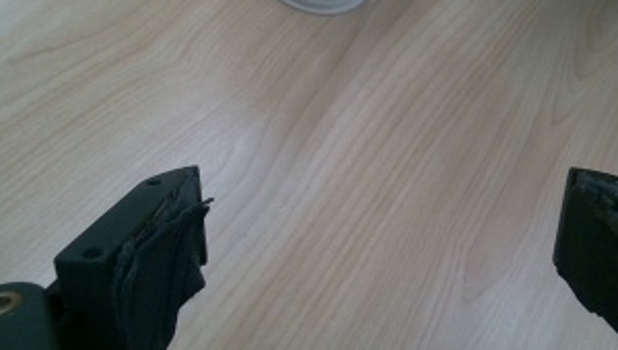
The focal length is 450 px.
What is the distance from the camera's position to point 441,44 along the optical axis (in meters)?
0.261

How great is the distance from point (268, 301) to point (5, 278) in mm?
97

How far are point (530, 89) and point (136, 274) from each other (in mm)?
264

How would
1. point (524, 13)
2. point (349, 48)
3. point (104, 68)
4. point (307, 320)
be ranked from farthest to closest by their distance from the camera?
1. point (524, 13)
2. point (349, 48)
3. point (104, 68)
4. point (307, 320)

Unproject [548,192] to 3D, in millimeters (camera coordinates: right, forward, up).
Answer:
(132, 238, -10)

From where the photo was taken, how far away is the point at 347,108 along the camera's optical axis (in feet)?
0.754

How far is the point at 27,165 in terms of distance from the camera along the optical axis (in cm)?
18.6

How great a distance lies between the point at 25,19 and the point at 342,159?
157 mm

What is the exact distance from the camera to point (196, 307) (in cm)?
17.9

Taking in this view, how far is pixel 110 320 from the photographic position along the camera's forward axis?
58mm

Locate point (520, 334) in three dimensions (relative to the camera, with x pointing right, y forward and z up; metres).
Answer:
(0.100, 0.203, -0.076)

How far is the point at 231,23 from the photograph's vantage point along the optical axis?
23.3 cm

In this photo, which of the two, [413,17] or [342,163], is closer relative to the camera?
[342,163]

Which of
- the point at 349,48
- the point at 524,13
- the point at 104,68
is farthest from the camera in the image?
the point at 524,13

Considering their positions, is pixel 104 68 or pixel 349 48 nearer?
pixel 104 68

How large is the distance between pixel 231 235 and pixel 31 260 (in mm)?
74

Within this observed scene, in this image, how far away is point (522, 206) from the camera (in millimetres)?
231

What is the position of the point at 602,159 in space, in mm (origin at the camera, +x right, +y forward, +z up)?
(176, 256, 9)

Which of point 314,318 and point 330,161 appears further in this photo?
point 330,161

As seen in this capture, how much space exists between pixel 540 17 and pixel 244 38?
0.654 feet

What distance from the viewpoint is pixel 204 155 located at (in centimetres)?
20.4

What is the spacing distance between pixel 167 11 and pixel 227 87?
51mm

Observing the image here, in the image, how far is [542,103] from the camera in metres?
0.262
